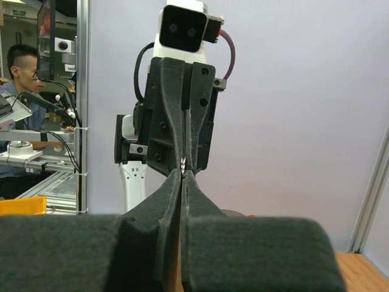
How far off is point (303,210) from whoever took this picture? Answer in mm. 861 millimetres
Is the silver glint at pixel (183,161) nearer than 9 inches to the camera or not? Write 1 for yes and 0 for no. 1
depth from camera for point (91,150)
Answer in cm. 78.6 centimetres
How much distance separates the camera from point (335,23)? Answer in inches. 28.1 inches
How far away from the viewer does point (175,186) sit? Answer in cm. 11.2 centimetres
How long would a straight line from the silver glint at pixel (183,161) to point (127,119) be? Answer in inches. 16.7 inches
